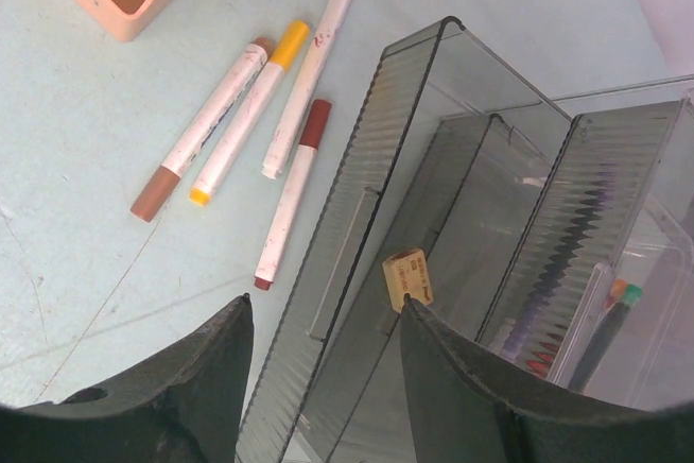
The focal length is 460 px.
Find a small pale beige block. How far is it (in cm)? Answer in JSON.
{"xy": [406, 274], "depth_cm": 25.5}
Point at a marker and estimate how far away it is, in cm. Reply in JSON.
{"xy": [228, 147], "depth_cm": 25.8}
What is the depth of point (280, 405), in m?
0.207
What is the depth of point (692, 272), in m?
0.317
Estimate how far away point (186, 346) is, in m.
0.099
